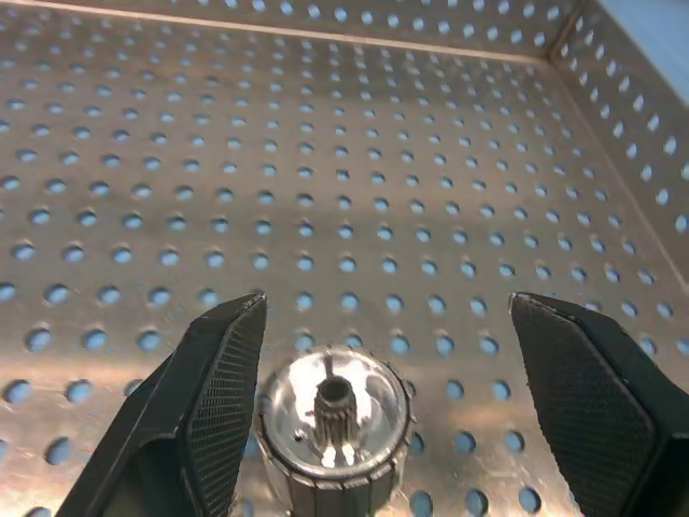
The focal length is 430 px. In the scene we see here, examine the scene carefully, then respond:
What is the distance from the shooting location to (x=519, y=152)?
24.0 cm

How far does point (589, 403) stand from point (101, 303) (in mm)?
151

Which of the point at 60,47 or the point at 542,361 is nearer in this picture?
the point at 542,361

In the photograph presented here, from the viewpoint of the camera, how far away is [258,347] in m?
0.095

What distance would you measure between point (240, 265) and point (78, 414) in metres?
0.074

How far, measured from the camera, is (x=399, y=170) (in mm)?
218

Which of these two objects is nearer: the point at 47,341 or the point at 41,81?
the point at 47,341

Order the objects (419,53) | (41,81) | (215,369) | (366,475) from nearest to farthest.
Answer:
(215,369) < (366,475) < (41,81) < (419,53)

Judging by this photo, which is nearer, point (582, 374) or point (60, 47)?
point (582, 374)

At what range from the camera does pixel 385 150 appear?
8.90 inches

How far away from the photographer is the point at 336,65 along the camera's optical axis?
0.869 feet

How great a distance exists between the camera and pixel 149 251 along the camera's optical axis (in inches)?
6.62

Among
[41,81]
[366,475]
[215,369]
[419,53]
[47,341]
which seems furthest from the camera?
[419,53]

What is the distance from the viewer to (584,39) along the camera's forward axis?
0.892 ft

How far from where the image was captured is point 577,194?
22.7cm

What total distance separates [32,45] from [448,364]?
27.7 centimetres

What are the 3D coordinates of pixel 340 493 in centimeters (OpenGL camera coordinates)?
(0.0, -5.6, -10.0)

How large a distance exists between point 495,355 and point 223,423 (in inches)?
4.81

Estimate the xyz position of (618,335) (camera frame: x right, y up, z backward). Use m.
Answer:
(0.048, -0.013, -0.073)

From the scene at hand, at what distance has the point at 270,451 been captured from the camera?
0.103m

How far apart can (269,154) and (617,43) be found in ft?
0.716

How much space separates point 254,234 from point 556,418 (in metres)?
0.133

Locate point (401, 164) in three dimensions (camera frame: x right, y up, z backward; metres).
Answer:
(0.032, 0.049, -0.221)
